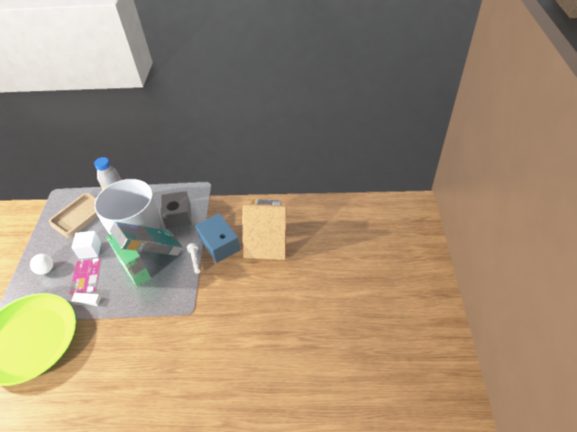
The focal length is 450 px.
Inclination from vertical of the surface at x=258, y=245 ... 32 degrees
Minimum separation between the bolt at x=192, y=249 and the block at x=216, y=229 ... 1.4 cm
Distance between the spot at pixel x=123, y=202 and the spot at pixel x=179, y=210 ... 15.0 cm
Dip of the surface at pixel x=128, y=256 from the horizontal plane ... 1 degree
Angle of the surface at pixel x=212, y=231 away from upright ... 90 degrees
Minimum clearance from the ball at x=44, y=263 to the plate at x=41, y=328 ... 5.7 cm
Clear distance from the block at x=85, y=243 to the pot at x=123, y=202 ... 2.4 cm
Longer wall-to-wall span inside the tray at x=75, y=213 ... 10.5 cm
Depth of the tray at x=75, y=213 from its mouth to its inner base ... 1.0 cm
